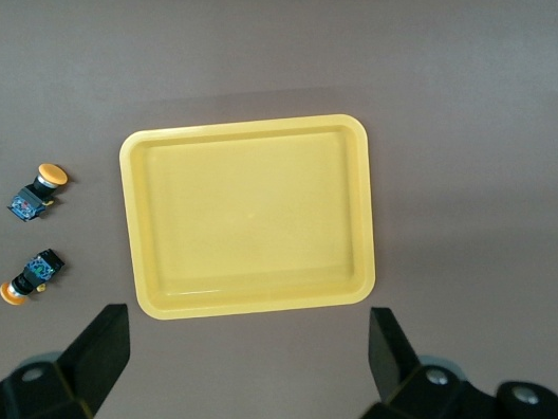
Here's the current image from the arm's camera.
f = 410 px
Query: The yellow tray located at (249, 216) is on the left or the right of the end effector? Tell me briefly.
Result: Left, I think.
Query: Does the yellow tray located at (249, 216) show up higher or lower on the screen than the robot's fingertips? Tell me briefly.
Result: The yellow tray located at (249, 216) is higher in the photo.
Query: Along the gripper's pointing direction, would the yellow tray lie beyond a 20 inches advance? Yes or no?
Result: No.
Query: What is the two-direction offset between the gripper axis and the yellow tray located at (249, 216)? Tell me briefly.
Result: It's 1.1 inches to the left and 2.4 inches down.
